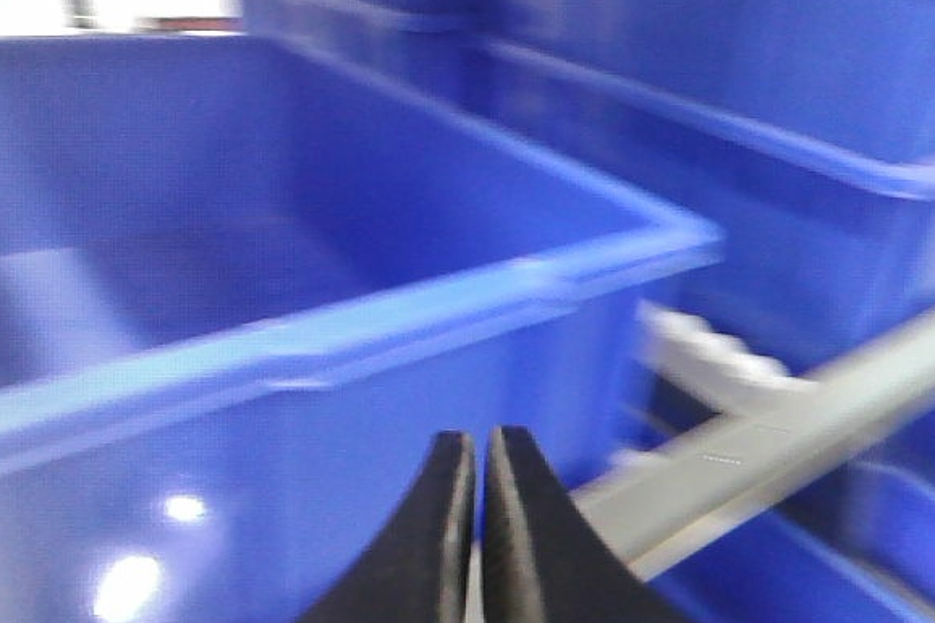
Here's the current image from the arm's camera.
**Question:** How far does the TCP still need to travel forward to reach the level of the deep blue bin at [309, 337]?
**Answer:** 5.8 inches.

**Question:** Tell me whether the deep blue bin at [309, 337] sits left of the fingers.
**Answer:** Yes.

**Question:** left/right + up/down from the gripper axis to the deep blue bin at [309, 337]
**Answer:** 2.2 inches left / 1.8 inches down.

